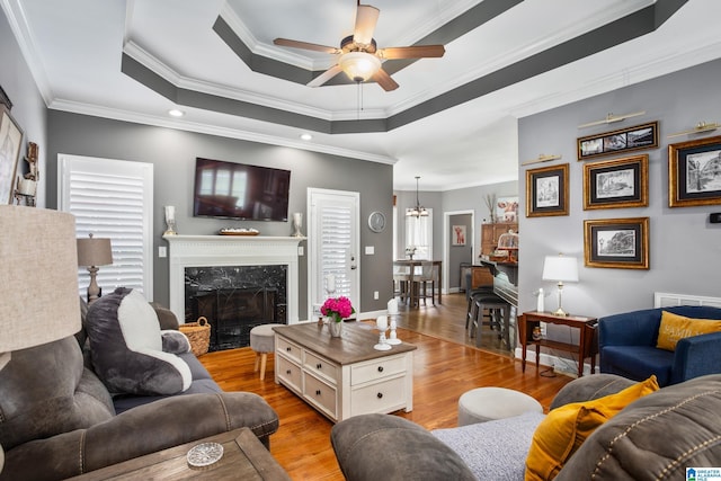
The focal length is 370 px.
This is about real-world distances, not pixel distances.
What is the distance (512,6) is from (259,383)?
146 inches

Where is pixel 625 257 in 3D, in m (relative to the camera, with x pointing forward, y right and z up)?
(3.32, 2.37, -0.15)

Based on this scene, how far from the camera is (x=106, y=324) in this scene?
5.81ft

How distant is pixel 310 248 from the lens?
17.7ft

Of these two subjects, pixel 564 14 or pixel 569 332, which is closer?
pixel 564 14

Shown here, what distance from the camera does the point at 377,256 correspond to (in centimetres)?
616

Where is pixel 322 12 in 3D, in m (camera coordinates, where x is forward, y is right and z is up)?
(3.06, -0.31, 1.87)

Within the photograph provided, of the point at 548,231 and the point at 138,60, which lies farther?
the point at 548,231

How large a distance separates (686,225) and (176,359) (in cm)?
378

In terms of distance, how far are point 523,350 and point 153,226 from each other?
421cm

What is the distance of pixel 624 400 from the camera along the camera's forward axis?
0.95m

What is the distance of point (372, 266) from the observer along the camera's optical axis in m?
6.10

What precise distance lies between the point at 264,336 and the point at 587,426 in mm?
2966

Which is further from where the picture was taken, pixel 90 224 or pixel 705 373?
pixel 90 224

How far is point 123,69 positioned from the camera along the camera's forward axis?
3158mm

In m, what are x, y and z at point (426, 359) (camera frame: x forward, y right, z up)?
(4.09, 0.73, -1.31)

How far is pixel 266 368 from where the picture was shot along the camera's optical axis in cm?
378

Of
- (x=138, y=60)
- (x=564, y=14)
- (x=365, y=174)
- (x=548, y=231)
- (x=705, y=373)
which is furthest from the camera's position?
(x=365, y=174)

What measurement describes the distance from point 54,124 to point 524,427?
15.8 ft

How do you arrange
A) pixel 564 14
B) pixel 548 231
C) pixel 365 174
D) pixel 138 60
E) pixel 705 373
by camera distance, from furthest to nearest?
pixel 365 174 > pixel 548 231 > pixel 138 60 > pixel 564 14 > pixel 705 373

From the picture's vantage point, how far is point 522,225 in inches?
165

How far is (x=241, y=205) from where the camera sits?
15.7ft

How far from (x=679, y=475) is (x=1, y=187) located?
10.2 feet
